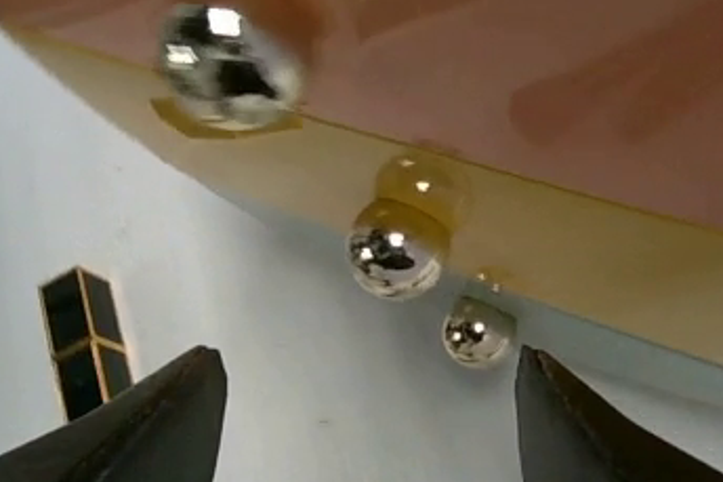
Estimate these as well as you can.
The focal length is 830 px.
Please find the distance between the gold-and-black case at (x=85, y=339) and the gripper's fingertips. (in centimeters) Tell me briefly.
About 23.7 centimeters straight-line.
